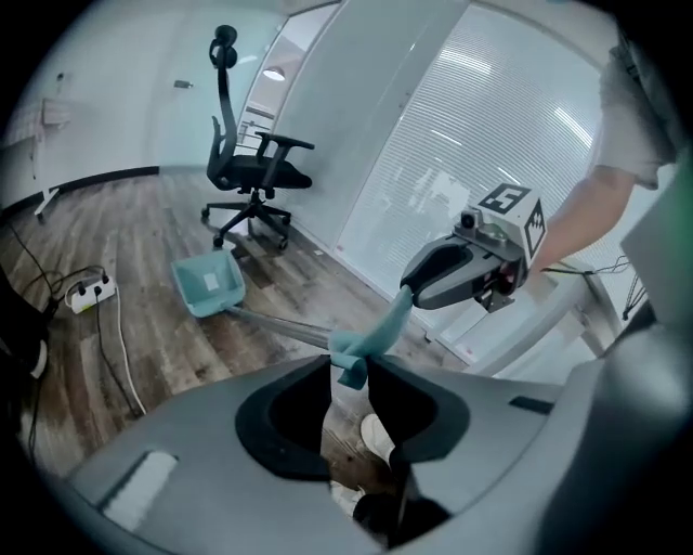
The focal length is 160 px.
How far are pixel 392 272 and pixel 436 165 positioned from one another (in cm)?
70.8

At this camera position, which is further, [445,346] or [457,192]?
[445,346]

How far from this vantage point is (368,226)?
105.7 cm

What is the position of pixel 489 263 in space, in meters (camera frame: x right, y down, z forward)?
(0.146, -0.013, 0.137)

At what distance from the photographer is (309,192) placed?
120.4cm

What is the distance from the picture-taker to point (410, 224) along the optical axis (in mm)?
926

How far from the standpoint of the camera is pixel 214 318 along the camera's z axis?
523 millimetres

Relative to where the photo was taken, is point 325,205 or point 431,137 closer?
point 431,137

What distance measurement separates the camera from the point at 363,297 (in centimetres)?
103.1

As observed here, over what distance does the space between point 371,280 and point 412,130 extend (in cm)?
99.5

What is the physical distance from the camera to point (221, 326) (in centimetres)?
51.4

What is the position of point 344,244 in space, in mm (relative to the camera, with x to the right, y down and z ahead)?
(-22, -233, 1184)

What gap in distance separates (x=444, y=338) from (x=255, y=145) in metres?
3.368

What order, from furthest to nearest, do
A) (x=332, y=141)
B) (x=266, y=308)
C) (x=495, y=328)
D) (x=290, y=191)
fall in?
(x=290, y=191)
(x=332, y=141)
(x=495, y=328)
(x=266, y=308)

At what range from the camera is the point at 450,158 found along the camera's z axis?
2.271 ft

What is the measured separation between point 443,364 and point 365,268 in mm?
825

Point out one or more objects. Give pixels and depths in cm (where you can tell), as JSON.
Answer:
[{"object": "wood floor", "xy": [173, 347]}, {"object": "teal grip", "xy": [382, 326]}, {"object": "thin grey pole", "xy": [282, 328]}, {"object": "office chair", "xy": [252, 173], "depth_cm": 70.1}, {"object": "power strip", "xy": [89, 291]}]

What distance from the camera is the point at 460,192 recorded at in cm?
73.2
